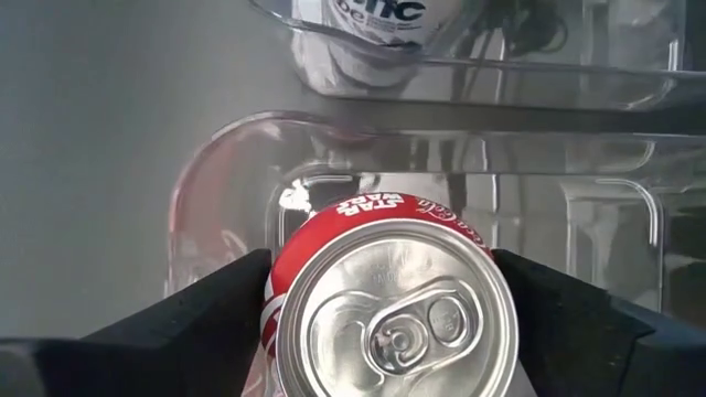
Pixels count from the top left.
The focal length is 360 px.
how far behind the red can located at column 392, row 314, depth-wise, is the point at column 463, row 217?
Roughly 12.7 centimetres.

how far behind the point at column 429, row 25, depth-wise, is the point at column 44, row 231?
Roughly 6.5 centimetres.

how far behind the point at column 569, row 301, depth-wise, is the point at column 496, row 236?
Roughly 13.3 centimetres.

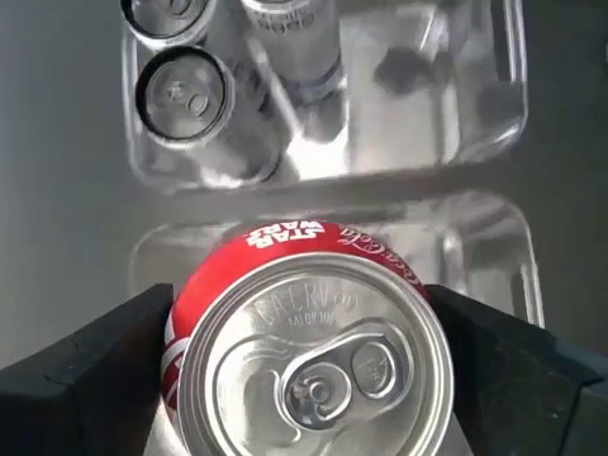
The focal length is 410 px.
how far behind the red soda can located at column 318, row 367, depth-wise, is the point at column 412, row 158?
Roughly 28.7 centimetres.

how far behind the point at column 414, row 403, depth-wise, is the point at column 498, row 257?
Roughly 27.4 centimetres.

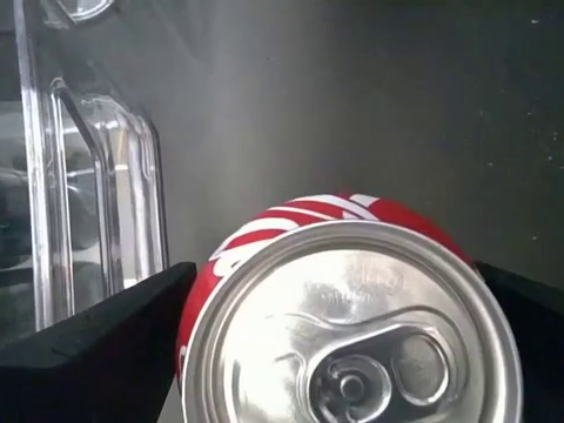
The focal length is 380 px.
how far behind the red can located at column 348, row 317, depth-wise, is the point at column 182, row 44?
Roughly 12.4 centimetres.

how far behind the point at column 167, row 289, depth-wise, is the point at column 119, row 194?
Roughly 9.5 centimetres.

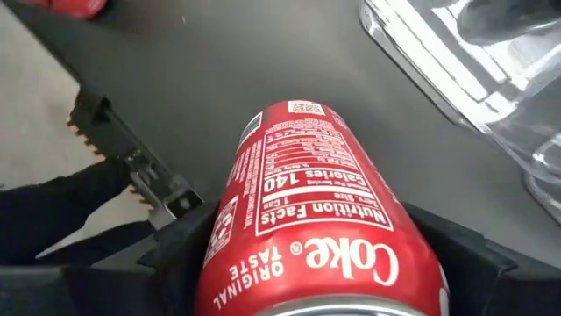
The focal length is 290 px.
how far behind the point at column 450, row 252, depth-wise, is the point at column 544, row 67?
Roughly 13.5 centimetres.

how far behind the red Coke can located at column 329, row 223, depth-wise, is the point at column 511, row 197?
Roughly 17.0 centimetres.

